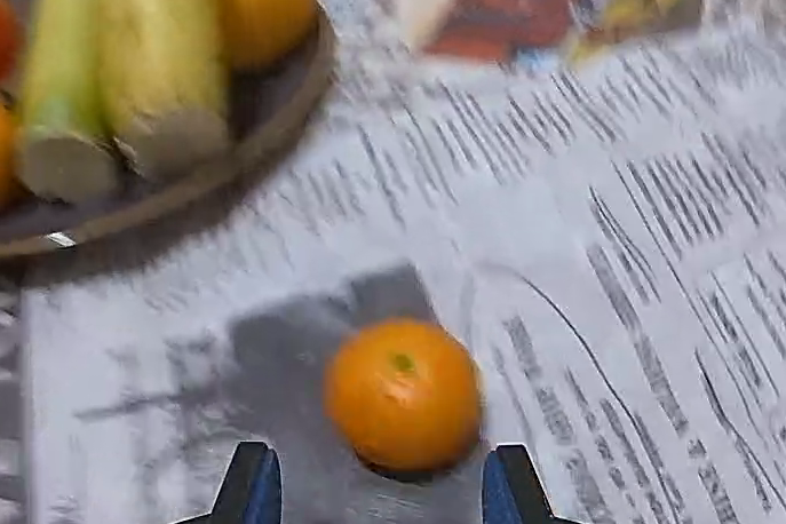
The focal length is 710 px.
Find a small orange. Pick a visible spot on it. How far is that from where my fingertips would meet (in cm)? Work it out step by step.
Where the fingertips would meet: at (381, 491), depth ~ 12.9 cm
Small orange: at (398, 382), depth ~ 14.9 cm
Ahead = object depth - fingertip depth = 14.9 - 12.9 = 2.0 cm
Right of the fingertips ~ 0.4 cm
Down from the fingertips ~ -1.8 cm
Total distance = sqrt(ahead**2 + right**2 + down**2) = sqrt(2.0**2 + 0.4**2 + (-1.8)**2) = 2.7 cm
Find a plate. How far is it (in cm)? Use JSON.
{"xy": [271, 103], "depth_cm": 21.7}
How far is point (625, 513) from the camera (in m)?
0.150
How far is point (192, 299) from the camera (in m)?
0.190
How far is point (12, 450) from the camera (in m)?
0.165
